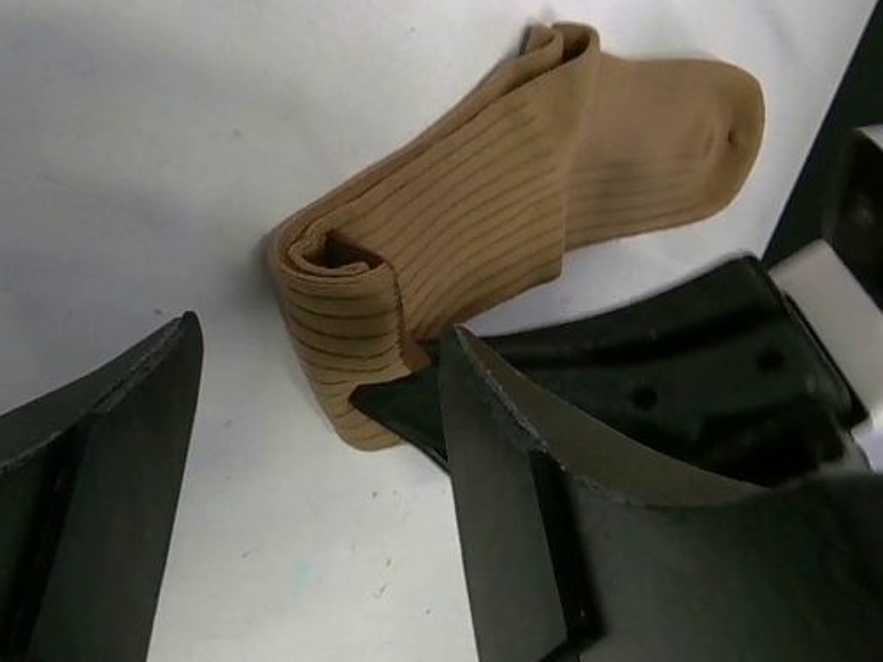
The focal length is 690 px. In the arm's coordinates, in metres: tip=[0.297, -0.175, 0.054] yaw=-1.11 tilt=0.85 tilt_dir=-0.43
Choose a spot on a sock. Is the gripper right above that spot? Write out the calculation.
Sock: at (581, 146)
Spot straight below the gripper: (214, 275)
Offset right in the image ~ 0.152 m
Offset up in the image ~ 0.015 m
Image right, in the arm's axes = (cos(yaw), sin(yaw)) = (cos(-1.11), sin(-1.11)) = (0.445, -0.896)
Image up, in the arm's axes = (-sin(yaw), cos(yaw)) = (0.896, 0.445)
Move = offset right * image right + offset up * image up = 0.152 * (0.445, -0.896) + 0.015 * (0.896, 0.445) = (0.081, -0.130) m
New position = tip + move = (0.297, -0.175) + (0.081, -0.130) = (0.378, -0.305) m
Length of the move = sqrt(0.081**2 + (-0.130)**2) = 0.153 m
Lined up (within 0.02 m)? 0.153 >= 0.02, so no
